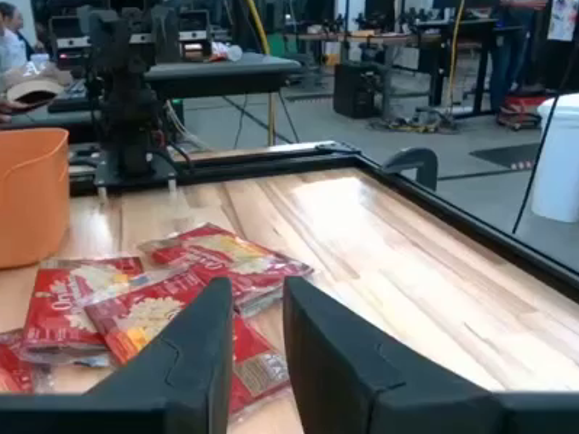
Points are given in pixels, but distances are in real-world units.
distance from point column 198, row 199 to point column 401, row 7 is roughly five hundred ten centimetres
Between point column 492, row 198 and point column 198, row 199, the one closer to the camera is point column 198, row 199.
From where the picture was taken, point column 319, row 367 is about eight centimetres away.
Measured from the camera, point column 401, row 7 is five hundred eleven centimetres away.
Ranking point column 364, row 272 and point column 274, row 325 by depth, the farther comes out as point column 364, row 272.
The distance separating point column 319, row 367 and point column 274, row 325 is roughly thirty-three centimetres.
Relative to the camera, point column 515, row 343 sits at a depth of forty centimetres.
